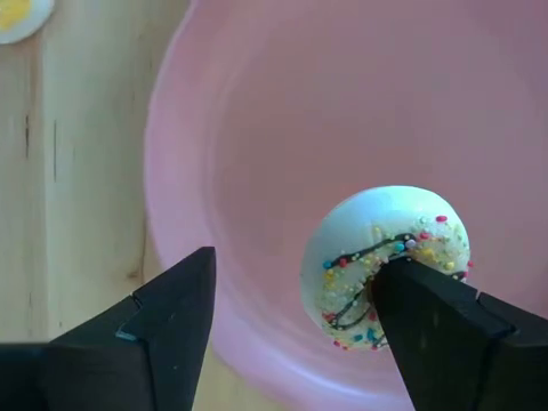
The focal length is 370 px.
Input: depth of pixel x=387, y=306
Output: 9.5 cm or so.
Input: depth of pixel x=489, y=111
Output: 14.4 cm or so.
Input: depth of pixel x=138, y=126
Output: 15.4 cm or so.
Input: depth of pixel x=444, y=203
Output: 9.6 cm or so.
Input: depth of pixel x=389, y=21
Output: 14.1 cm or so.
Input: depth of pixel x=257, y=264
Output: 14.8 cm or so.
